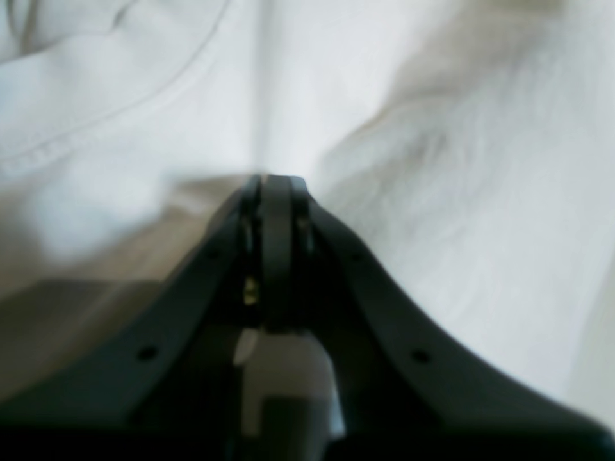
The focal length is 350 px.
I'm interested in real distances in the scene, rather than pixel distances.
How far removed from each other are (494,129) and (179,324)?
0.15 meters

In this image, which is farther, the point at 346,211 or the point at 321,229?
the point at 346,211

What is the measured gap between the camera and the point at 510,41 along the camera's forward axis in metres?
0.16

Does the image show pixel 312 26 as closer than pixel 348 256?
No

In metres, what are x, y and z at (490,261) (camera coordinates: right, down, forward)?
(0.076, 0.013, 0.153)

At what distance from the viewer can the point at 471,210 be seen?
147 millimetres

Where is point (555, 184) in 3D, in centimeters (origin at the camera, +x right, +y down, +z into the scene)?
(11.2, -2.1, 16.6)

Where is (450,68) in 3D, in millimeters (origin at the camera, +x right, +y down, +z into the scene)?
(62, -71, 158)

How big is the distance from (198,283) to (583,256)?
0.582 feet

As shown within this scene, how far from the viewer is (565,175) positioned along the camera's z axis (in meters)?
0.17

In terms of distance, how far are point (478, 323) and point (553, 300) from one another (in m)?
0.04

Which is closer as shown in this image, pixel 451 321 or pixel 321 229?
pixel 321 229

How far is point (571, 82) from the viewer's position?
0.17 metres

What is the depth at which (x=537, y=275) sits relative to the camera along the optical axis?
163 millimetres

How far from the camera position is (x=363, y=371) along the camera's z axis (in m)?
0.07

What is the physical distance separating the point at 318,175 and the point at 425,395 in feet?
0.32

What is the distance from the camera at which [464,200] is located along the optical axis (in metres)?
0.14

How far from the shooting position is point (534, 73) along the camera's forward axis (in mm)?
164

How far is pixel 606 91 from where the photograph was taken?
175mm

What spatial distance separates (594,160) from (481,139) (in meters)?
0.07

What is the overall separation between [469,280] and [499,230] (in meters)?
0.03
